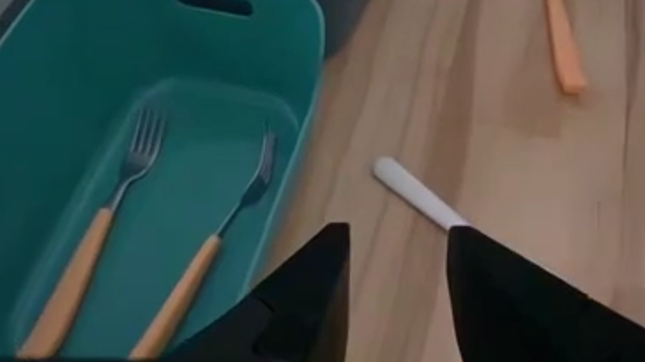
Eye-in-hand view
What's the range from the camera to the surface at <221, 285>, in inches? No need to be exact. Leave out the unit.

15

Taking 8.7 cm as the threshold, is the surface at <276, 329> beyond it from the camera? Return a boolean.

False

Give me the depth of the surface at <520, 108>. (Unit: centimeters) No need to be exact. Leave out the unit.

44

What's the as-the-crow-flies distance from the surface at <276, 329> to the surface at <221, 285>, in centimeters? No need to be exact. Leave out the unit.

33

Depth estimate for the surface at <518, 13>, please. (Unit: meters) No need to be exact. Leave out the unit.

0.48

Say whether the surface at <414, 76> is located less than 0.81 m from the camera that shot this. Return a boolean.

True

